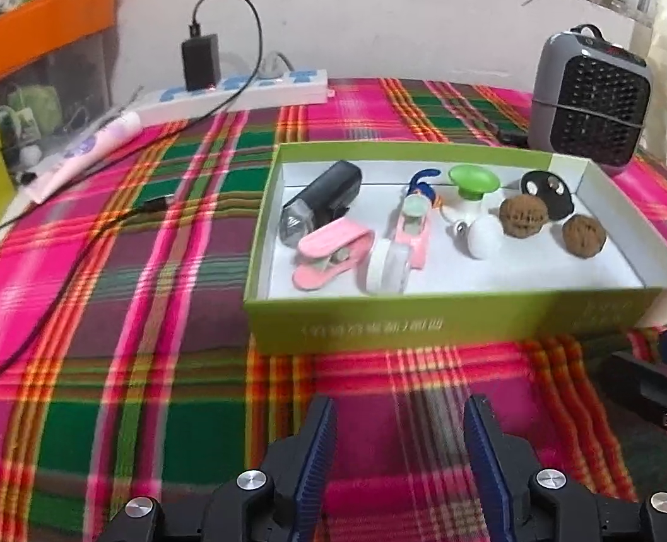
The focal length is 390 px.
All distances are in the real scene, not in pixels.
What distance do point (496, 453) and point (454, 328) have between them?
84mm

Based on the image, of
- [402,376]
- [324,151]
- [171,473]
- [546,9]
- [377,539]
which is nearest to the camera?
[377,539]

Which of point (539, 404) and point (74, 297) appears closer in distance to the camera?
point (539, 404)

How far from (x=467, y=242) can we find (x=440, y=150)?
76 millimetres

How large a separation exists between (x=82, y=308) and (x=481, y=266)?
236mm

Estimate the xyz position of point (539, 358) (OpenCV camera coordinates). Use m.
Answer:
(0.096, 0.040, 0.160)

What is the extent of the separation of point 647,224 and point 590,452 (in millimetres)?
160

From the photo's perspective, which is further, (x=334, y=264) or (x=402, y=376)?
(x=334, y=264)

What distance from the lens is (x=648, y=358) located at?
0.15m

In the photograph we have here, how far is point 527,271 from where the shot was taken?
0.20 metres

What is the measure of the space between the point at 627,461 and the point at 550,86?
289 millimetres

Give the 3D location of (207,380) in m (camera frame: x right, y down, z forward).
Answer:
(-0.057, 0.046, 0.161)

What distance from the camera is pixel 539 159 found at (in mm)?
252

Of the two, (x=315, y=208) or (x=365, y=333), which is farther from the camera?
(x=315, y=208)

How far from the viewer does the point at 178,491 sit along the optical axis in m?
0.12

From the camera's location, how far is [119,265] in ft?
0.73

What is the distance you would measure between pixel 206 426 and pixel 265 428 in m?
0.03

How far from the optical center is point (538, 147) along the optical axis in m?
0.30

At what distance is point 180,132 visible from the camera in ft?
1.24

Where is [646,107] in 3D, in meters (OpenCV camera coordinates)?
(0.271, -0.159, 0.244)

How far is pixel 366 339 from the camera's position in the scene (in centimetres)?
16.3

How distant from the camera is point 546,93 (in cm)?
27.2

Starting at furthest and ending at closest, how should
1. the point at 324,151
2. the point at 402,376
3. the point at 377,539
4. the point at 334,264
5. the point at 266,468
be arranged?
the point at 324,151 → the point at 334,264 → the point at 402,376 → the point at 377,539 → the point at 266,468
